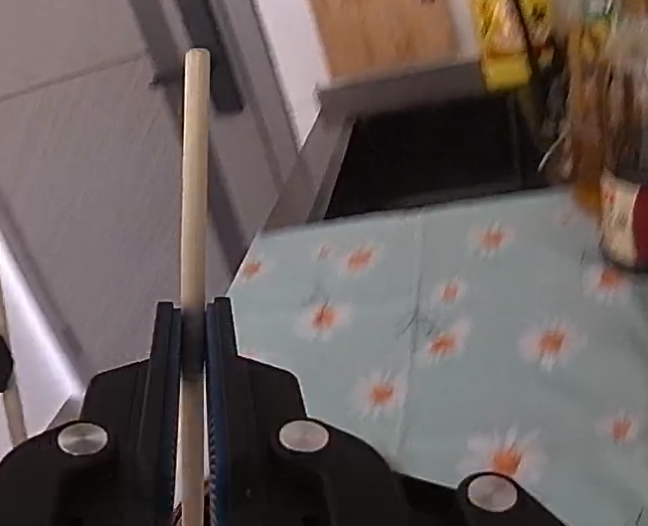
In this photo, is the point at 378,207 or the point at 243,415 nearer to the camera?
the point at 243,415

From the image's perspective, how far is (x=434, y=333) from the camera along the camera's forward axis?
56.5 cm

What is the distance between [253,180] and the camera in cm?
136.3

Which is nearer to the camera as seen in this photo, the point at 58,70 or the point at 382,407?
the point at 382,407

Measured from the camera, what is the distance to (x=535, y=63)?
93.6 centimetres

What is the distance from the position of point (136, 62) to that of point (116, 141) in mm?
214

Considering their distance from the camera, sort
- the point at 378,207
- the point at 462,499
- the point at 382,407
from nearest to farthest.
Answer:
1. the point at 462,499
2. the point at 382,407
3. the point at 378,207

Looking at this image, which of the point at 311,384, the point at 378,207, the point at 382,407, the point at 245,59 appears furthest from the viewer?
the point at 245,59

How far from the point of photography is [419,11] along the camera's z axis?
1058mm

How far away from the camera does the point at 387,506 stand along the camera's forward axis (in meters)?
0.074

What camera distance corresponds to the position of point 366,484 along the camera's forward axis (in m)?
0.077

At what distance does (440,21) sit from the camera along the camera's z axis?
106.2cm

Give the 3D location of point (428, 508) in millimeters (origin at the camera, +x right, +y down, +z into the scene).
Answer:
(16, 35, 83)

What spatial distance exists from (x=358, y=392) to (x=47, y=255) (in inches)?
53.43

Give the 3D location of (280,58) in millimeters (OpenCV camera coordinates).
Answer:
(-80, -411, 1185)

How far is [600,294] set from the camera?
538 mm

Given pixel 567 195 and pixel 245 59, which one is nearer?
pixel 567 195

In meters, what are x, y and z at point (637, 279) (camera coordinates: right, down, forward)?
(0.306, 0.026, 0.536)

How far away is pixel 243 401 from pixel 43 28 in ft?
4.655

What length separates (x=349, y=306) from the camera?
63.6 cm

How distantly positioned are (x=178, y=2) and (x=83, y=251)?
75.7 cm

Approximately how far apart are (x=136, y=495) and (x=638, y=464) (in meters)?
0.413

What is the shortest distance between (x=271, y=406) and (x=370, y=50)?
1.109 meters
